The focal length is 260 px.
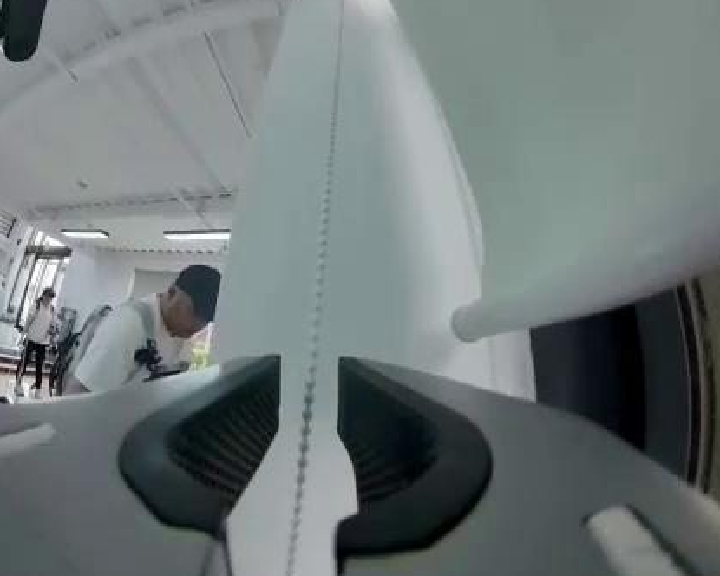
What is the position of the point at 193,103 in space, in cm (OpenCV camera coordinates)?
(-122.0, -136.7, 137.7)

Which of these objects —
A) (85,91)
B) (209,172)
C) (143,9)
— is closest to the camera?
(143,9)

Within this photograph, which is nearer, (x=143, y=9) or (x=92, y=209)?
(x=143, y=9)

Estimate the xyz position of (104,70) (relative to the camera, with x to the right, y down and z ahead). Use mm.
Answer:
(-1784, -1503, 878)

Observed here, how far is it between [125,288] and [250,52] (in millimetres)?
4842

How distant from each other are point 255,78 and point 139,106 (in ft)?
3.503

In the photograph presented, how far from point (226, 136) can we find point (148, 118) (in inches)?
28.46

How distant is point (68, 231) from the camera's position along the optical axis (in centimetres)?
256.1

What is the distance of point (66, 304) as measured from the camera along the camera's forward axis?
3.054 meters

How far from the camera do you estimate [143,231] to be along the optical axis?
2.961 metres

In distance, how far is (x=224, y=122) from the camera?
1.614 m

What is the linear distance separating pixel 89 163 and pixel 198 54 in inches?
85.06

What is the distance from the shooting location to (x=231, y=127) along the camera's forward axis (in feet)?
5.508

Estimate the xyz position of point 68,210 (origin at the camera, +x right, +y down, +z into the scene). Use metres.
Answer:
(-4.535, -0.987, 2.418)

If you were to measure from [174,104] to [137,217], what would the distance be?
2.022 metres

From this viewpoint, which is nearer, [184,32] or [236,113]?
[184,32]

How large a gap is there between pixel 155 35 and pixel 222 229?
2315 mm

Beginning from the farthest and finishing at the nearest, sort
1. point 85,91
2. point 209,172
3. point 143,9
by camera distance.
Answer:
point 209,172 → point 85,91 → point 143,9

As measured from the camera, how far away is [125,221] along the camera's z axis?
8.710ft

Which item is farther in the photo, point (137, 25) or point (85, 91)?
point (85, 91)

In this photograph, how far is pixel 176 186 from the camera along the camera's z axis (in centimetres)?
235.1

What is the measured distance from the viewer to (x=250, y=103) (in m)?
1.481

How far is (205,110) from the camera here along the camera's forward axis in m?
1.462
